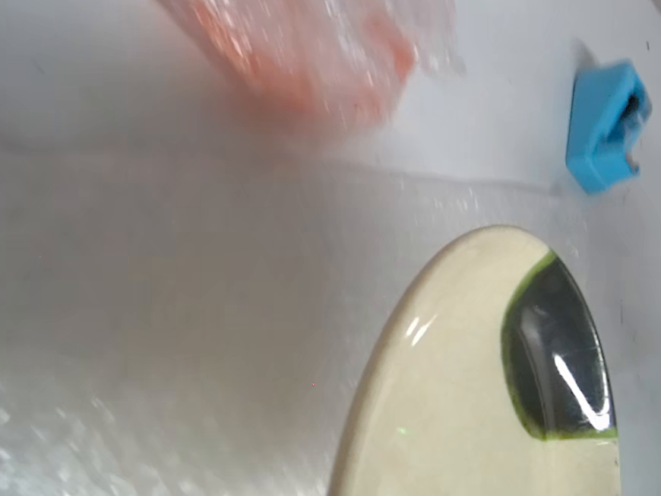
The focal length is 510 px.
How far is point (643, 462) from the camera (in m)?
0.46
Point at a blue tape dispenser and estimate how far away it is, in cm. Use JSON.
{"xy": [608, 105], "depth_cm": 42.2}
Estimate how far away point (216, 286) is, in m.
0.20
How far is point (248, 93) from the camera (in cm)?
21.7
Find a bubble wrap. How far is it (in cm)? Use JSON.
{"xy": [188, 295], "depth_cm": 19.1}
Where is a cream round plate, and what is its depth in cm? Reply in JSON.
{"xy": [476, 475], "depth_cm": 14.7}
